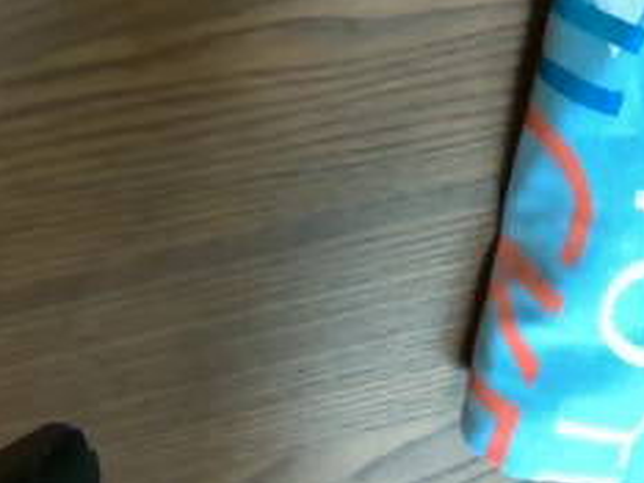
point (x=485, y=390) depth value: 31 centimetres
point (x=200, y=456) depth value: 35 centimetres
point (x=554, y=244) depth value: 29 centimetres
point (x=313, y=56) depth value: 29 centimetres
